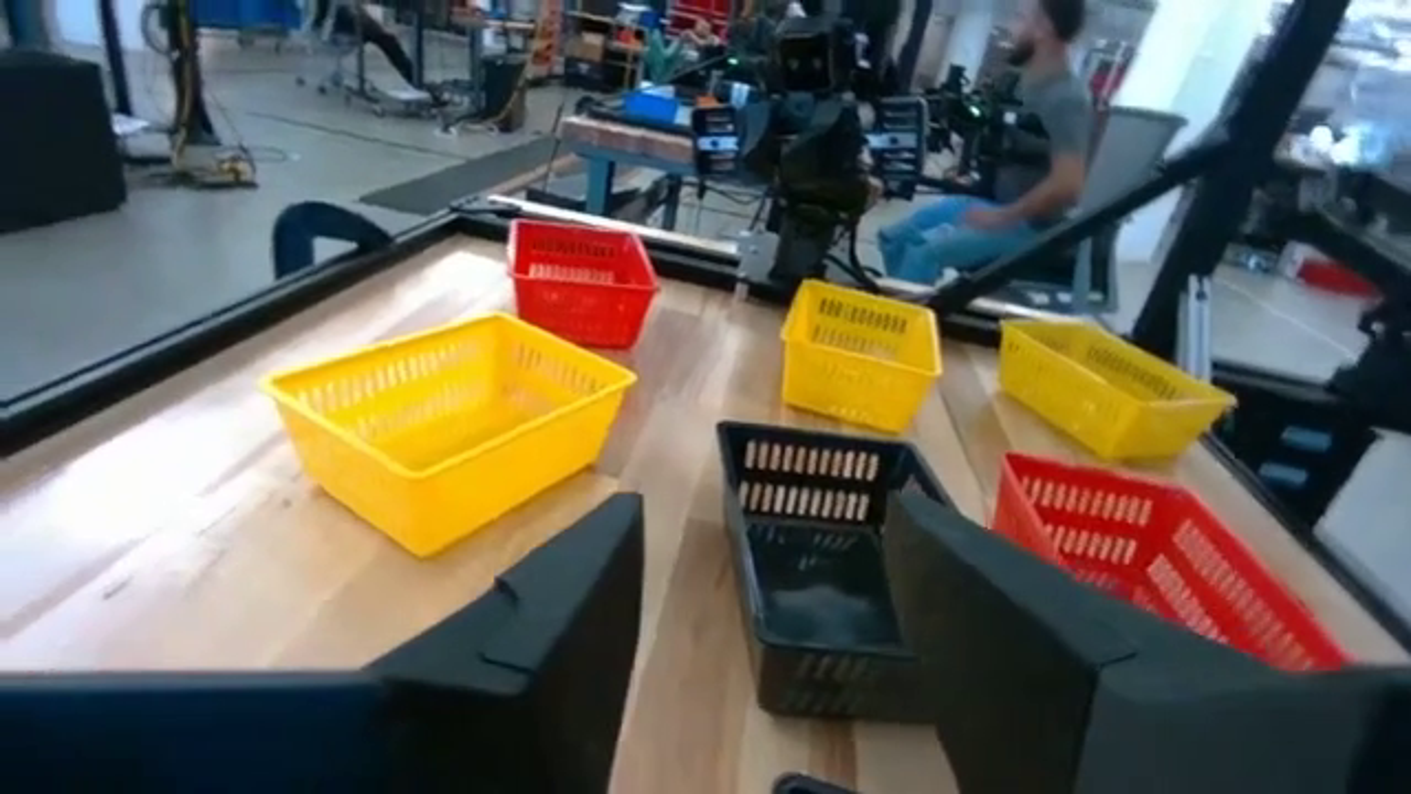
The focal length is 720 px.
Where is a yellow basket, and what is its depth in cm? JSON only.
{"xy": [448, 420], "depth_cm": 43.1}
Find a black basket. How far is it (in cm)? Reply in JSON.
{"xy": [810, 481], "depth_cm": 39.8}
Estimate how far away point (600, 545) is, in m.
0.083
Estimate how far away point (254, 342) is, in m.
0.483
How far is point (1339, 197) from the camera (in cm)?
81.4
